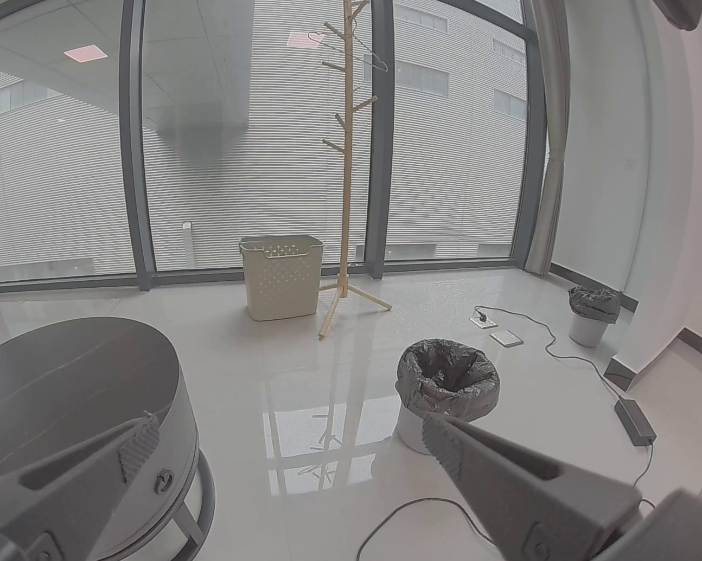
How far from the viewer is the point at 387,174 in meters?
1.691

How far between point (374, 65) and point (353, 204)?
896mm

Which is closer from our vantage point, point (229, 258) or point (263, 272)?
point (263, 272)

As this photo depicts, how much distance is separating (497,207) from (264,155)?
1893 millimetres

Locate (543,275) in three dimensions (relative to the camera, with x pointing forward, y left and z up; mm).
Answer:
(2287, -1697, 45)

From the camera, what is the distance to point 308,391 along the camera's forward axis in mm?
877

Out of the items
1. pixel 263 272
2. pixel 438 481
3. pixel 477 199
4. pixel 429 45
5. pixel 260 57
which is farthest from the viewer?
pixel 477 199

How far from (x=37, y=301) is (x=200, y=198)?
4.185ft

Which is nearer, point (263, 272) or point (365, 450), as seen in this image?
point (365, 450)

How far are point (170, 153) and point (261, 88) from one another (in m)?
0.659

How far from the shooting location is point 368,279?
188.0 centimetres

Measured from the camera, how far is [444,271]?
2.166 meters

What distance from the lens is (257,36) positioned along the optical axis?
1.245m

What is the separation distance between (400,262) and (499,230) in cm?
104.9

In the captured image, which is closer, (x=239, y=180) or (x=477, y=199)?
(x=239, y=180)

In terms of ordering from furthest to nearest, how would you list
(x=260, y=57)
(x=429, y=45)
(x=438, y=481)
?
(x=429, y=45), (x=260, y=57), (x=438, y=481)

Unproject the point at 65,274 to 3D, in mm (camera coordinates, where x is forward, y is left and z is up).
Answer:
(1274, 1873, 40)

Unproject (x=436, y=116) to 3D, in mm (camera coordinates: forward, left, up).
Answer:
(1803, -636, 1130)

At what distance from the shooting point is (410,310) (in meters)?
1.510

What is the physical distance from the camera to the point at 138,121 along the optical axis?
1.158m

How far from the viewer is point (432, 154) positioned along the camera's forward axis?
188.8cm

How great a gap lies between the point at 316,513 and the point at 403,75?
2.203 m

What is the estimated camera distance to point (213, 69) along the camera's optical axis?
48.75 inches
